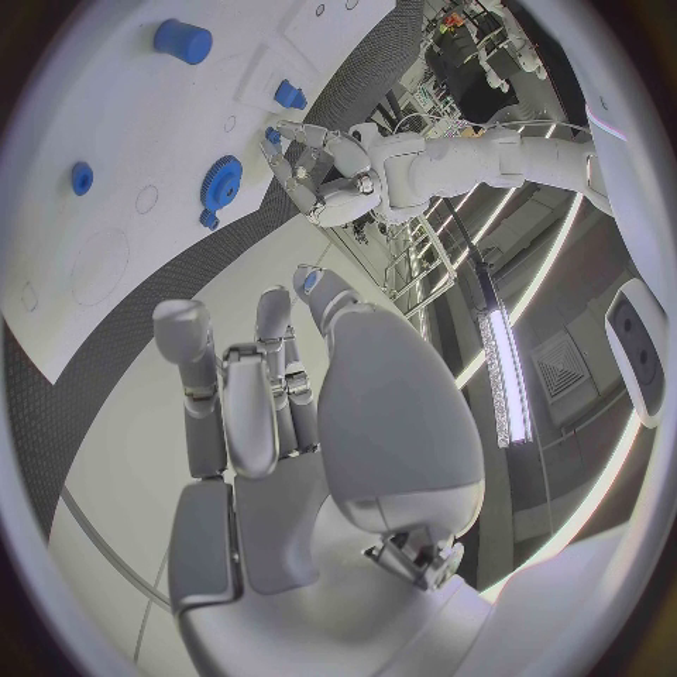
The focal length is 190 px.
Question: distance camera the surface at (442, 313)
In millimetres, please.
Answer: 2212 millimetres or so.

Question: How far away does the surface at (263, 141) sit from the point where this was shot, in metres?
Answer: Roughly 0.193 metres from the viewpoint.

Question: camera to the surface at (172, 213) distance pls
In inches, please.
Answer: Roughly 5.8 inches from the viewpoint.

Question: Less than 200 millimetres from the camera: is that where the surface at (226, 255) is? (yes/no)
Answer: No.

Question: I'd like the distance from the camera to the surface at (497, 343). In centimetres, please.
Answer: Depth: 48.6 centimetres.

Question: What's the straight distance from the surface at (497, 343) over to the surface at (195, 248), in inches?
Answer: roughly 31.7 inches

